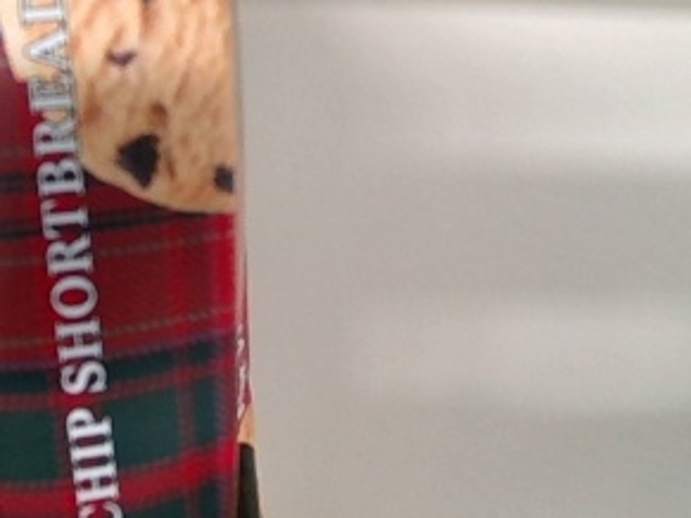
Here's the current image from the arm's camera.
the box near (67, 314) range from camera: 8.8 centimeters
nearer item, the spot at (571, 412) vs the spot at (146, 331): the spot at (146, 331)
spatial distance the box near (67, 314) to the spot at (279, 471): 15.7 centimeters
the spot at (675, 264) depth beyond the spot at (3, 241): 15.0 centimeters
distance from the spot at (658, 293) to the spot at (146, 331): 17.3 centimeters
nearest pick (the spot at (62, 445), the spot at (658, 293)): the spot at (62, 445)
dist the spot at (62, 445) to the spot at (571, 412): 17.3 centimeters
measured depth of the spot at (279, 471): 23.8 centimeters
